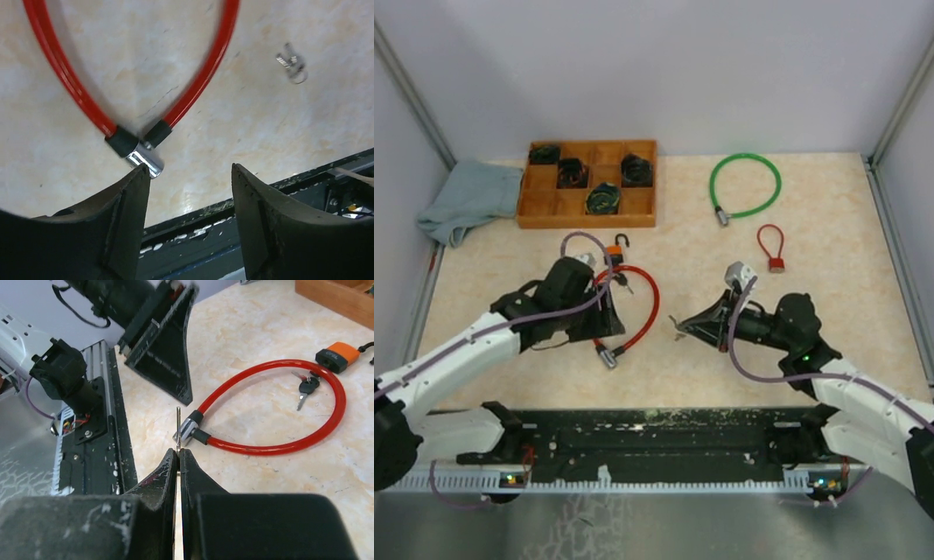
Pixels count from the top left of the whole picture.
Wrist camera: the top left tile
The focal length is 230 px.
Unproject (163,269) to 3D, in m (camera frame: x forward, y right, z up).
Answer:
(0.305, -0.036, -0.174)

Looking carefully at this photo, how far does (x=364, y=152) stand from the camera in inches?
16.60

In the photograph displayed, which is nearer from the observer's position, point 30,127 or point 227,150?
point 30,127

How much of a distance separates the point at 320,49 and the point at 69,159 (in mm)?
311

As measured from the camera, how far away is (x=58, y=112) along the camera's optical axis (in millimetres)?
189

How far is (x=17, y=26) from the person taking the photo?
0.520 ft

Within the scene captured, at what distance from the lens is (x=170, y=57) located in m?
0.21

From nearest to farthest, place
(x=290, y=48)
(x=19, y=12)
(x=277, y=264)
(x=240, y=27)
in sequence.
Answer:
(x=277, y=264) < (x=19, y=12) < (x=240, y=27) < (x=290, y=48)

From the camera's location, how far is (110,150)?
219mm

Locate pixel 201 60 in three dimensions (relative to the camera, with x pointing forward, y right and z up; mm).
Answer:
(224, 11, 79)

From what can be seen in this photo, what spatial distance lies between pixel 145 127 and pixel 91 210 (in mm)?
154

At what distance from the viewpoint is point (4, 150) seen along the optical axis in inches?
7.19

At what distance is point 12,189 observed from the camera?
19.6 cm

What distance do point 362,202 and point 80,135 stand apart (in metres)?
0.49

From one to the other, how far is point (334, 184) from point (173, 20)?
386 millimetres

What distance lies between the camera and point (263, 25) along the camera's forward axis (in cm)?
23.8

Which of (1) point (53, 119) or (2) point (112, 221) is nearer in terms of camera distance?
(2) point (112, 221)

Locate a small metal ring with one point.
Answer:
(299, 77)
